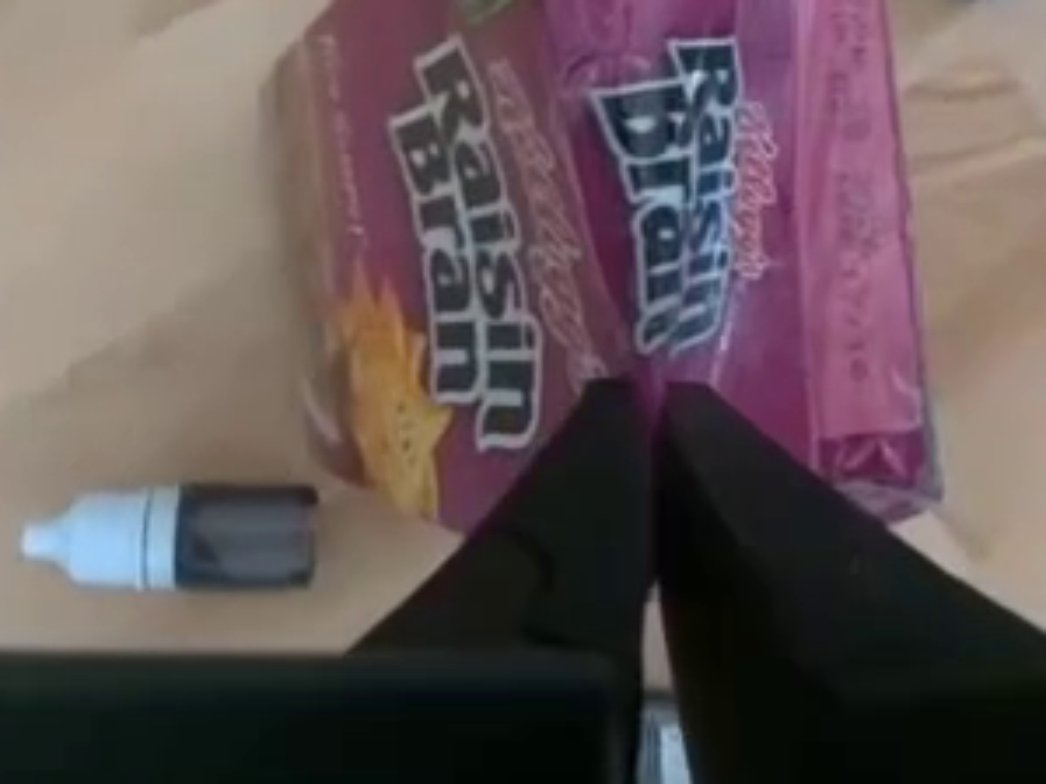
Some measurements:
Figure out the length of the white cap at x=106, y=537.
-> 2.6 cm
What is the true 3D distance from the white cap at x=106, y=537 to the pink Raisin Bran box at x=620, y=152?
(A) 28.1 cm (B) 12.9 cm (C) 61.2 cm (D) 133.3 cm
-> B
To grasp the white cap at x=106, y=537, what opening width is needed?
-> 1.5 cm
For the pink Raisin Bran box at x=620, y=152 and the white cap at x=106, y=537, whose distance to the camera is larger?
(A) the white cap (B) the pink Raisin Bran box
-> A
